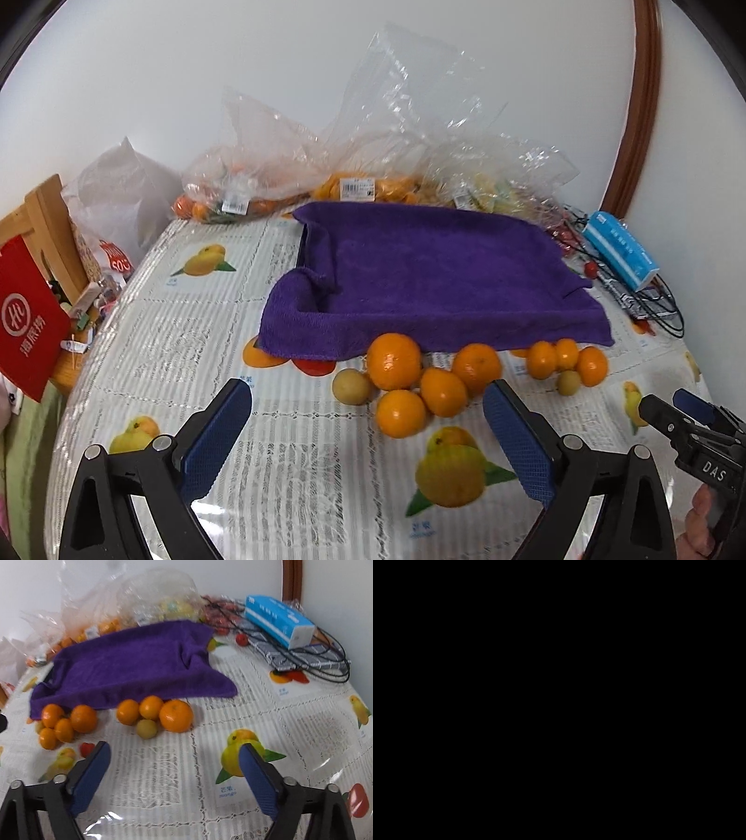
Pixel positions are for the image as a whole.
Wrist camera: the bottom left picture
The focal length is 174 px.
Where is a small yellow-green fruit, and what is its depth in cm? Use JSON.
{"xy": [146, 729], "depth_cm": 20.8}
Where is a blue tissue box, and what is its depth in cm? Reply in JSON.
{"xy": [278, 621], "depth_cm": 27.4}
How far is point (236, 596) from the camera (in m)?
0.49
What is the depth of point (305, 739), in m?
0.17
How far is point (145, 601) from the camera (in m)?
0.35
